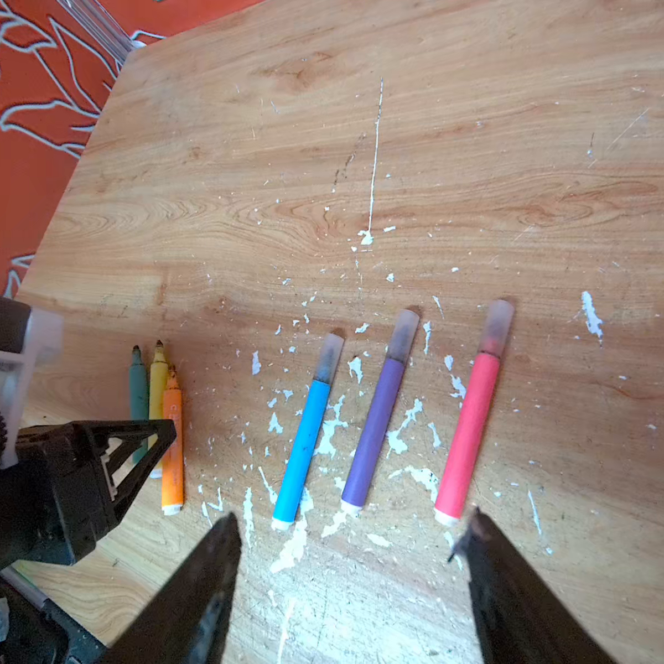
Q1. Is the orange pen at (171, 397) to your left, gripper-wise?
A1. Yes

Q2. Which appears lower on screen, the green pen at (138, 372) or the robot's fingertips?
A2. In the camera image, the robot's fingertips appear lower than the green pen at (138, 372).

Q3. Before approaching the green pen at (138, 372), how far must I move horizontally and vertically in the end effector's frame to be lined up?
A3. Move 20.9 cm left and 12.0 cm down.

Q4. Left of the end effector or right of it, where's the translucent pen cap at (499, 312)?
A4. Right, as far as I can tell.

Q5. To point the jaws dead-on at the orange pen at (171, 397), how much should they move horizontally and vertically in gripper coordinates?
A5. Move 16.2 cm left and 12.3 cm down.

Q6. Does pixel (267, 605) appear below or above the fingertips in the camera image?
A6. Pixel (267, 605) appears below the fingertips in the camera image.

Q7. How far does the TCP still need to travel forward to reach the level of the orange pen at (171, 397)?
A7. Around 21.4 cm forward.

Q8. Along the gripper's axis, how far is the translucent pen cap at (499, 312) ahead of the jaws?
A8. It's 15.9 cm.

